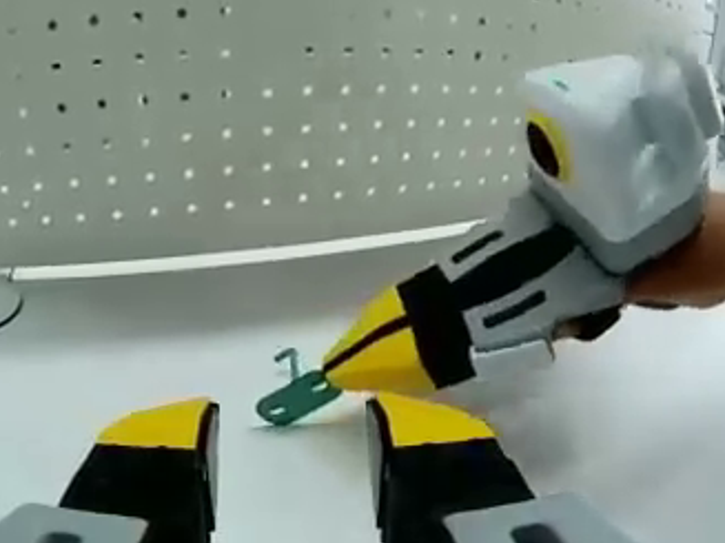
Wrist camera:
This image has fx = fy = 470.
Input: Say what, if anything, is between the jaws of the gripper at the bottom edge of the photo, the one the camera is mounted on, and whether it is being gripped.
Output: Nothing gripped; its jaws are open
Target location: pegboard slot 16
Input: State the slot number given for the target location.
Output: Slot 16
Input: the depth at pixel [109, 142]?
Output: Estimated at 25.1cm.
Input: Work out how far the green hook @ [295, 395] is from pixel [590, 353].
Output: Somewhere around 19.9cm.
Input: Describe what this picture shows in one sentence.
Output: A hand-operated gripper with yellow and black fingers holds a small green piece with a hook above a white surface, in front of a pegboard, while another gripper's open jaws show at the bottom.
